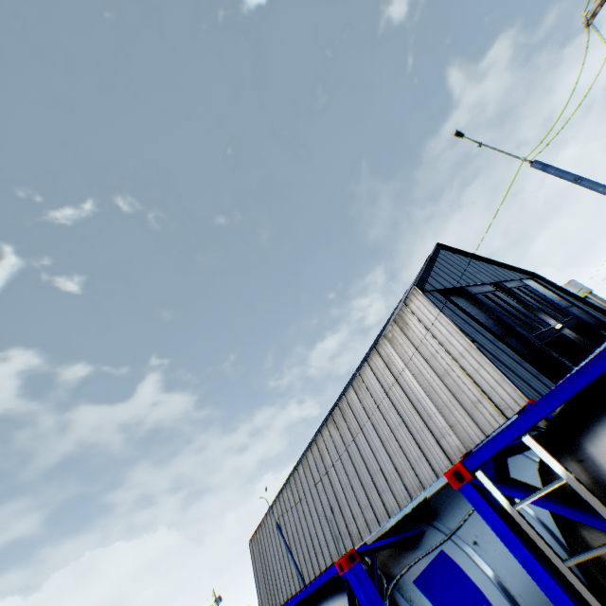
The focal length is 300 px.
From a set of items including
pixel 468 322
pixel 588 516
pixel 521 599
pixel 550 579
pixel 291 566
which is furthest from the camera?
pixel 291 566

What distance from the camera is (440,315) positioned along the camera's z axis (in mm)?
17719

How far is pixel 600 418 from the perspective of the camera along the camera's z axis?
6.19ft

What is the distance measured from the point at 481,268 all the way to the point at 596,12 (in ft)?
73.9

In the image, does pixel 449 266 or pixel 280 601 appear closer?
pixel 449 266

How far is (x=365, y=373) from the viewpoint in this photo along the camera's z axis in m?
23.5

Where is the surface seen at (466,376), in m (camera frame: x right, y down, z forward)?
(8.62, 3.88, 16.00)

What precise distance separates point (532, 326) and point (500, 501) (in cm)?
2402

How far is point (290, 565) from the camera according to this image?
33062 mm

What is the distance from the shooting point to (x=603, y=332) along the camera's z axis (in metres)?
25.1

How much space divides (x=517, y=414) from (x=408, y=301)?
12.4 meters

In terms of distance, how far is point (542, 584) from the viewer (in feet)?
6.73

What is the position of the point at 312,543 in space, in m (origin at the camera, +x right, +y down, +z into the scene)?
(0.95, 23.11, 29.06)

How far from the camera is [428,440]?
18.0m

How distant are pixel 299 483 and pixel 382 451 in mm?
15012

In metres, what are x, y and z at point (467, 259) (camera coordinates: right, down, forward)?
(16.18, -4.24, 29.84)

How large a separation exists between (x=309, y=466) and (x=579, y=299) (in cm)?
3265

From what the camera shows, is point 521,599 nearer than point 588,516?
No

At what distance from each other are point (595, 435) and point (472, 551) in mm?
3780

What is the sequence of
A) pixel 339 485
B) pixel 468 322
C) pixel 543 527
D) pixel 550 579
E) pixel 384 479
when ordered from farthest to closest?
pixel 339 485
pixel 384 479
pixel 468 322
pixel 543 527
pixel 550 579

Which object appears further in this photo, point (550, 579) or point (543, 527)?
point (543, 527)

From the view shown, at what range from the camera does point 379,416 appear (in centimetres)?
2191

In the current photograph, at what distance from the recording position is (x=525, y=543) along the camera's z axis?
214 centimetres
